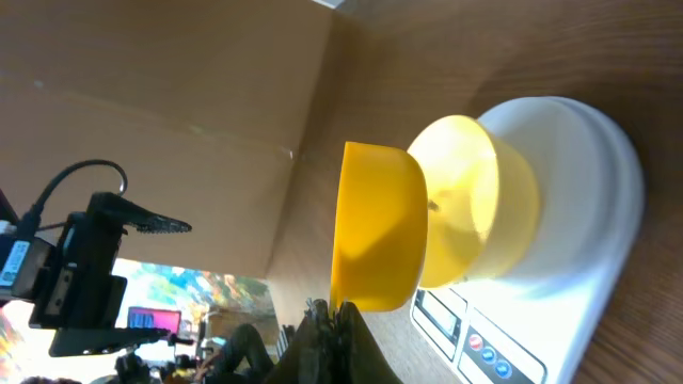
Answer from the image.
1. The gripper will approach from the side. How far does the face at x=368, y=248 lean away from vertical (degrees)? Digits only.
15
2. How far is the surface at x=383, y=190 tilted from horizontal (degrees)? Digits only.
73
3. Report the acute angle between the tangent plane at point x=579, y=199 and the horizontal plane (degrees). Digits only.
12
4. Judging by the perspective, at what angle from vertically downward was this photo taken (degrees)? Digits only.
68
